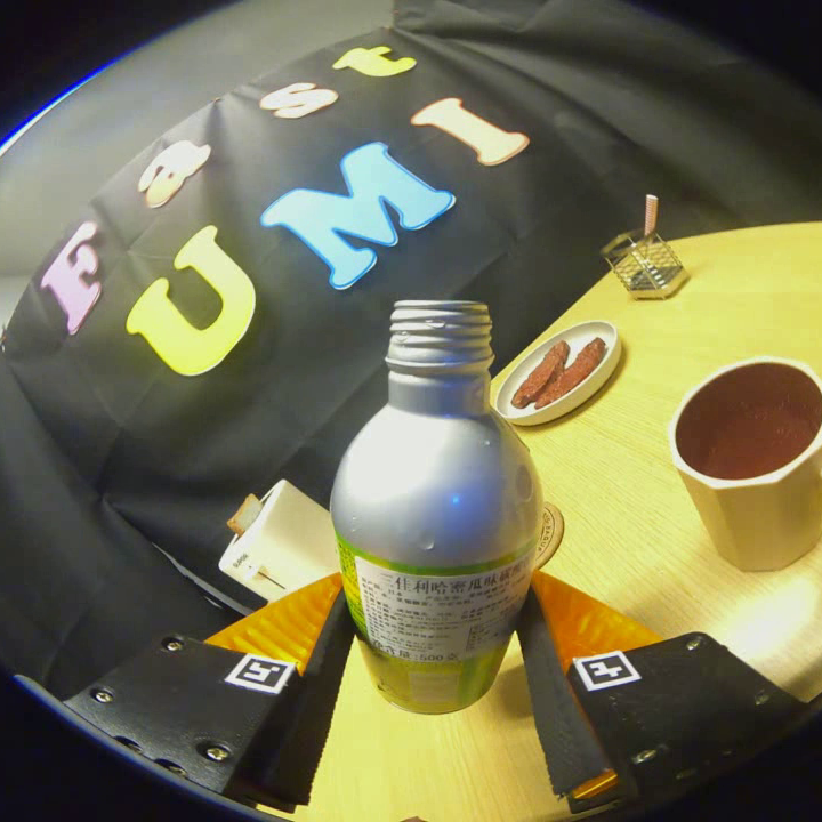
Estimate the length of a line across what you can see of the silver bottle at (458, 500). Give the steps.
Real size: about 5.7 cm
Opposite edges: (332, 523), (538, 486)
Size in pixels = sqrt((538 - 332)^2 + (523 - 486)^2) = 209 px
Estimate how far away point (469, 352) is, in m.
0.091
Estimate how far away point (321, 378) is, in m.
0.693
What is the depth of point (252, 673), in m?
0.062
